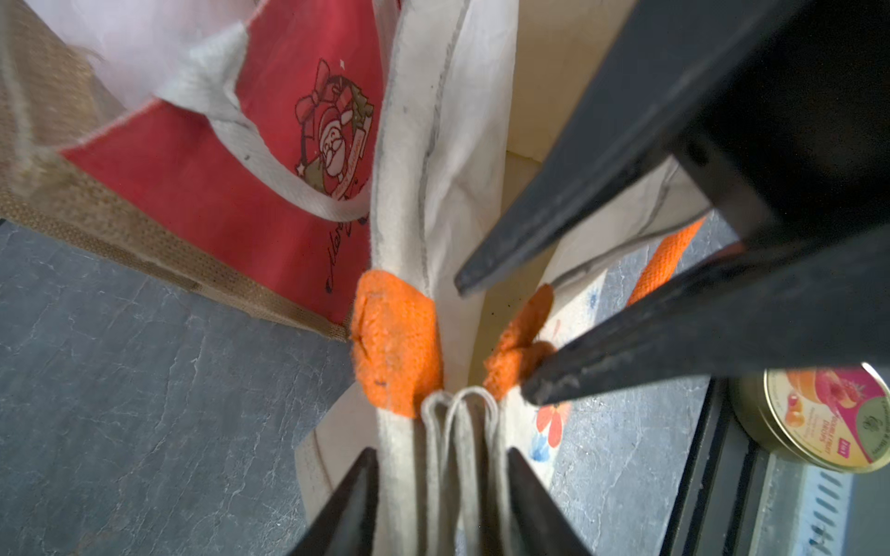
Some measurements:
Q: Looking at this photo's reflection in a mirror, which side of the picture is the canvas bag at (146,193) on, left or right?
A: right
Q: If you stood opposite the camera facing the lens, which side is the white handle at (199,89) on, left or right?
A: right
